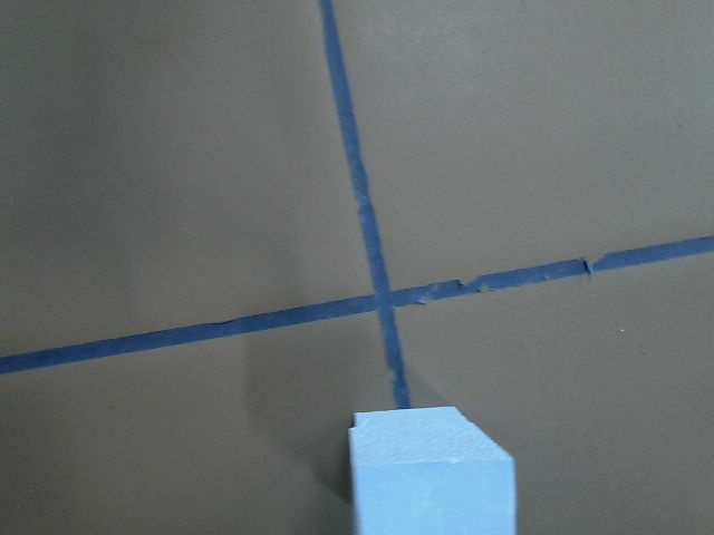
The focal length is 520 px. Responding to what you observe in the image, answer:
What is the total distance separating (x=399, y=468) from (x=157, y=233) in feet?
0.635

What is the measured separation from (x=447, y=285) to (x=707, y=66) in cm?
21.3

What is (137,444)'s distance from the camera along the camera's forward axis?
11.82 inches

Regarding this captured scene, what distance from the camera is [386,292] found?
0.309m

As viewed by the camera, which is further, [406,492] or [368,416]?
[368,416]

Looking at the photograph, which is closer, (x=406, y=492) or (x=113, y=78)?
(x=406, y=492)

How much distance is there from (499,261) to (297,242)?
12.1 cm

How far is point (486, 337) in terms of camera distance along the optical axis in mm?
310

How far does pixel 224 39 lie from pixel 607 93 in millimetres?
234

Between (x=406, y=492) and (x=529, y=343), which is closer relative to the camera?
(x=406, y=492)

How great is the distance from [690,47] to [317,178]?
0.245m

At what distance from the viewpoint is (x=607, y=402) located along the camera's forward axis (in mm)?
312

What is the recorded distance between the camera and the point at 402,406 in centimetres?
30.6

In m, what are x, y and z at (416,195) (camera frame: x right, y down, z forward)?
(0.035, -0.045, 0.311)

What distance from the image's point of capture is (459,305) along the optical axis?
12.21 inches

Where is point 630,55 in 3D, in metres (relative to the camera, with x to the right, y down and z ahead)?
(0.168, -0.133, 0.318)

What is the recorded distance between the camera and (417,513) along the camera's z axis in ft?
0.676

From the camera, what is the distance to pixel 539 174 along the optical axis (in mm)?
315

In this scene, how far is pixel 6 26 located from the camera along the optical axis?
0.305 meters

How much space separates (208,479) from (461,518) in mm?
161

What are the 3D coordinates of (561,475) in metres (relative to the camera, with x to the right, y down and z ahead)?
(0.122, 0.122, 0.309)
